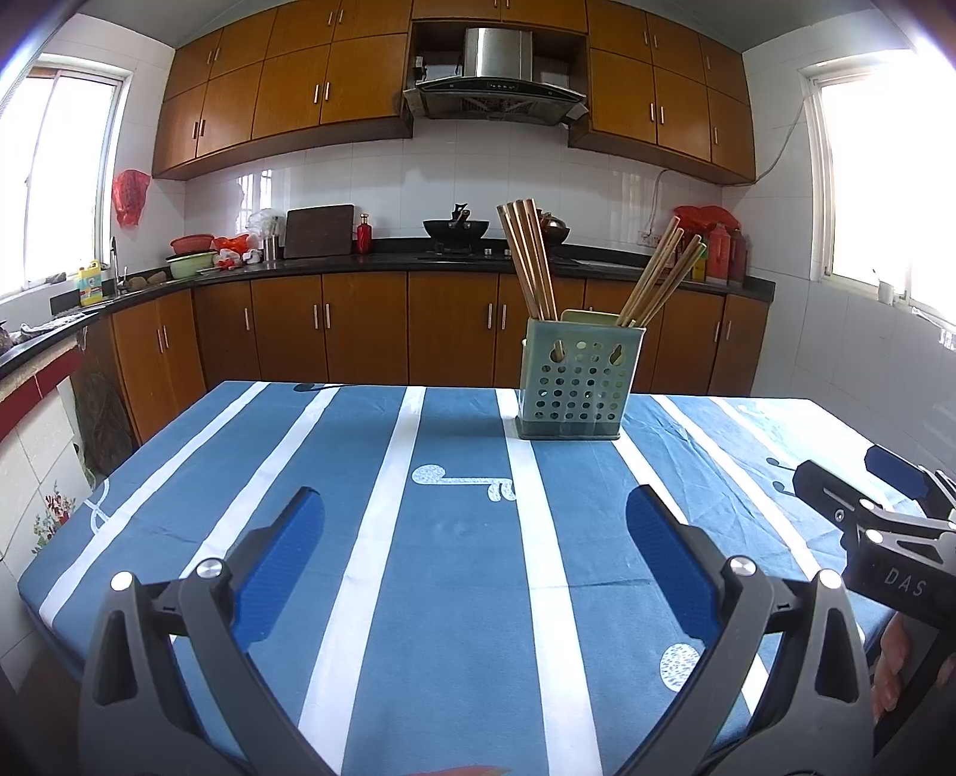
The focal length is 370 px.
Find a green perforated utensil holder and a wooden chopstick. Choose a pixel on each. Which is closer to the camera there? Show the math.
Green perforated utensil holder: at (575, 391), depth: about 41.3 cm
Wooden chopstick: at (695, 249), depth: about 31.5 cm
Compare the depths: 31.5 < 41.3
Closer: wooden chopstick
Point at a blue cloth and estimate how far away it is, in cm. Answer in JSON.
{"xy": [449, 683], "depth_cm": 16.1}
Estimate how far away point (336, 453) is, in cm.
37.9
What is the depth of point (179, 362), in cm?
136.0
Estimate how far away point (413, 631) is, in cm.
19.4
